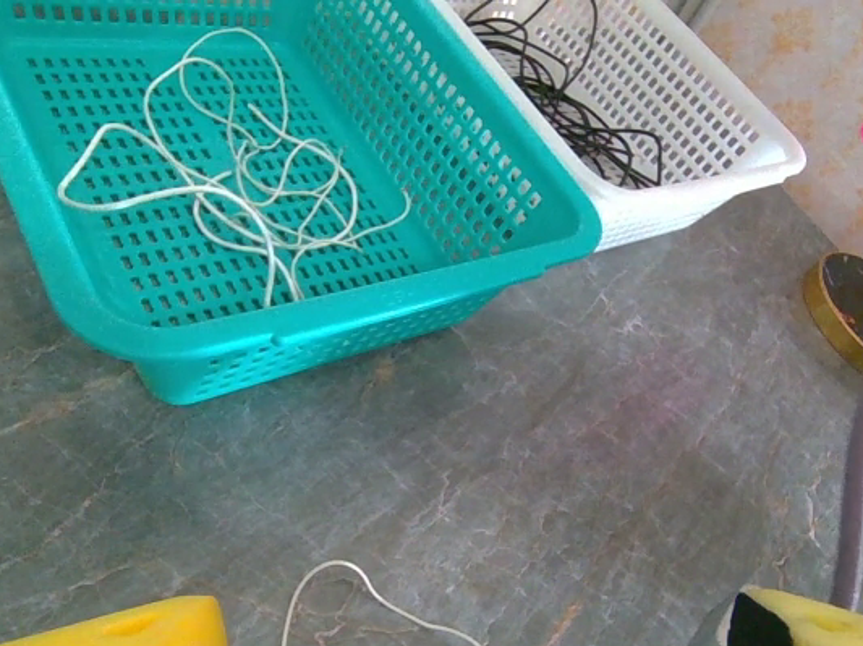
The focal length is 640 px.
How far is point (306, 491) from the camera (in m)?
0.314
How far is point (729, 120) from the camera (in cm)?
53.2
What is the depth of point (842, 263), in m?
0.615
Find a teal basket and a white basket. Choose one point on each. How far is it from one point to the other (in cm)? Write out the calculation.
Teal basket: at (384, 85), depth ~ 42.9 cm
White basket: at (651, 76), depth ~ 56.8 cm
Offset in the image plane ~ 23.5 cm
Depth offset = 56.8 - 42.9 = 13.9 cm
Distance = sqrt(offset in the image plane**2 + depth offset**2) = sqrt(23.5**2 + 13.9**2) = 27.3 cm
